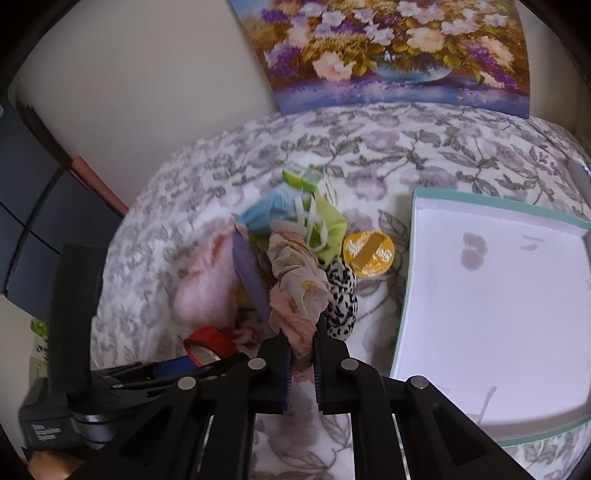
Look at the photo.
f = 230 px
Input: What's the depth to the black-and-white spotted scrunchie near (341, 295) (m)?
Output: About 0.174 metres
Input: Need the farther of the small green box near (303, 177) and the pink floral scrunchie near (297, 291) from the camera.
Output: The small green box
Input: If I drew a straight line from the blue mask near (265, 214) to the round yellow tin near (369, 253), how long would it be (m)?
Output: About 0.102 metres
